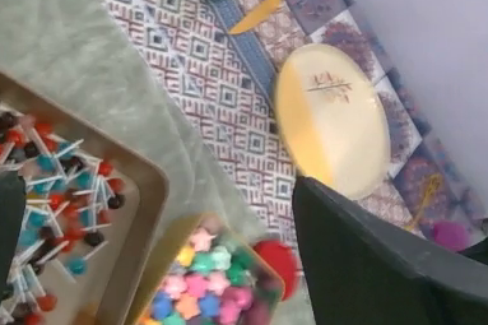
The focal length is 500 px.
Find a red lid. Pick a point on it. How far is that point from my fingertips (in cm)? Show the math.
Where the fingertips would meet: pixel (157, 186), depth: about 14.9 cm
Red lid: pixel (274, 251), depth: about 52.4 cm
Forward = object depth - fingertip depth = 52.4 - 14.9 = 37.5 cm
Right of the fingertips: about 10.7 cm
Down from the fingertips: about 11.3 cm
Straight-line distance = sqrt(forward^2 + right^2 + down^2) = sqrt(37.5^2 + 10.7^2 + 11.3^2) = 40.6 cm
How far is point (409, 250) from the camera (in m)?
0.09
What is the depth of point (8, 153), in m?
0.40
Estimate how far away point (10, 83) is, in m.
0.38
